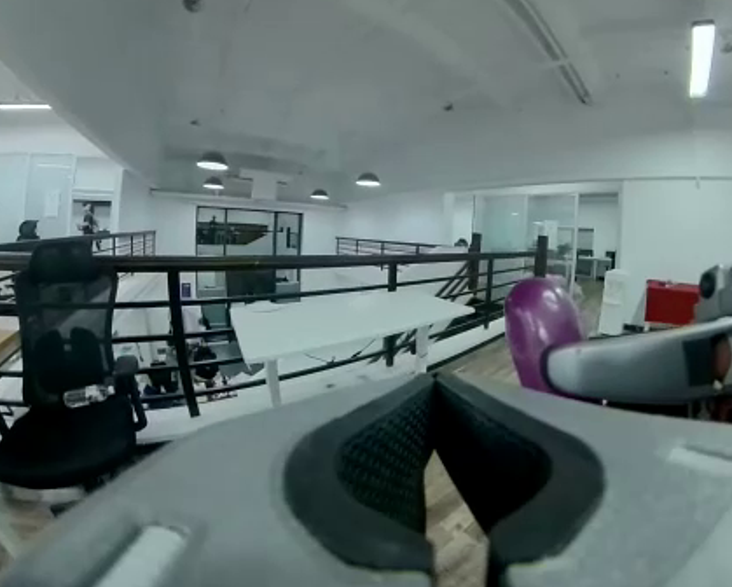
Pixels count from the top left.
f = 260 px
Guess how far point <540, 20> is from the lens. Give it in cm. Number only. 133.9
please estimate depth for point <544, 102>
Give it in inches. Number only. 117.5
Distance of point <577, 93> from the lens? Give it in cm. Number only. 227.2
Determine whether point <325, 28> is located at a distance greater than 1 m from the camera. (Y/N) Y
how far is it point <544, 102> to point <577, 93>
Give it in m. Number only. 0.794
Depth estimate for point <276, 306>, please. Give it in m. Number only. 1.501
